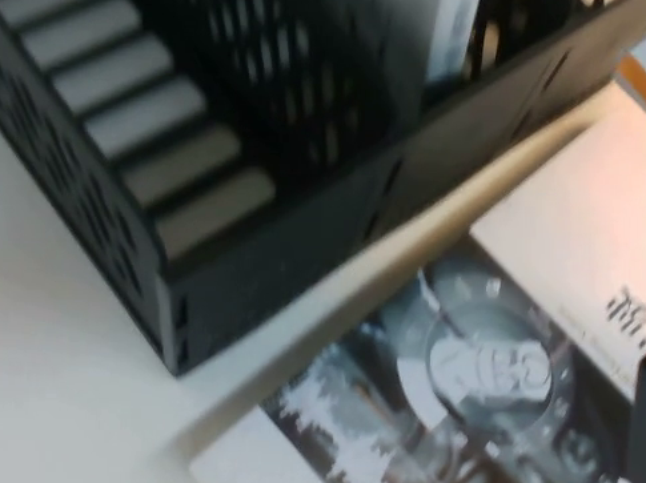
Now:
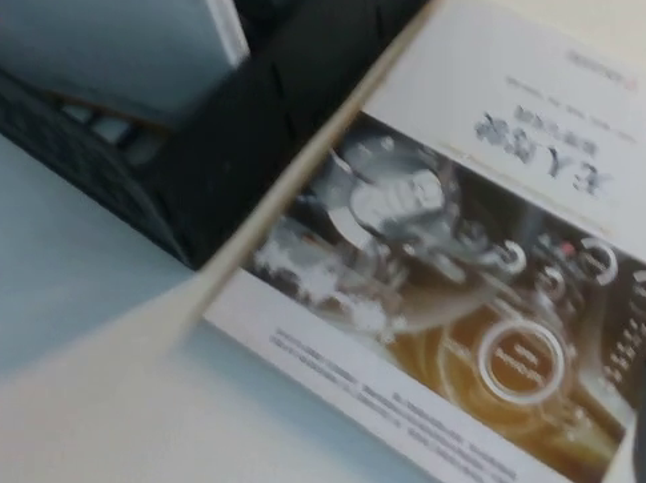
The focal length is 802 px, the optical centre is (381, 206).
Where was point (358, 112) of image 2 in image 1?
[466, 230]
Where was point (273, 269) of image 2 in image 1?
[303, 422]
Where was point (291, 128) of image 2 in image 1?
[379, 229]
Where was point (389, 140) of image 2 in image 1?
[497, 283]
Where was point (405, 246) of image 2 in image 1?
[488, 444]
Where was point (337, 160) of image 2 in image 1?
[424, 288]
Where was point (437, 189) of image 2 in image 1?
[544, 373]
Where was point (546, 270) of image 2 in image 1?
out of view
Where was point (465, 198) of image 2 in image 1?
[578, 398]
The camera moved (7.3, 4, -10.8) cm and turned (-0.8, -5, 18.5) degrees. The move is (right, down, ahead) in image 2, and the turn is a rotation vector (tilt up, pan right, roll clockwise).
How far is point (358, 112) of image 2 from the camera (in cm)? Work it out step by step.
In image 1: (466, 230)
Lens distortion: small
With the camera's turn undone = (466, 230) rotated by (0.8, 5, -18.5) degrees = (538, 179)
Disparity in x = 538 - 358 = 180 px
Pixels from centre = 538 - 381 = 157 px
Depth = (focal length * move right - pixels from centre * move ahead) / disparity = (802 * 7.3 - 157 * (-10.8)) / 180 = (5854.6 - (-1695.6)) / 180 = 7550.2 / 180 = 41.9 cm
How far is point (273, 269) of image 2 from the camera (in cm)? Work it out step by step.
In image 1: (303, 422)
Lens distortion: small
With the camera's turn undone = (303, 422) rotated by (0.8, 5, -18.5) degrees = (443, 412)
Disparity in x = 443 - 273 = 170 px
Pixels from centre = 443 - 381 = 62 px
Depth = (focal length * move right - pixels from centre * move ahead) / disparity = (802 * 7.3 - 62 * (-10.8)) / 170 = (5854.6 - (-669.6)) / 170 = 6524.2 / 170 = 38.4 cm
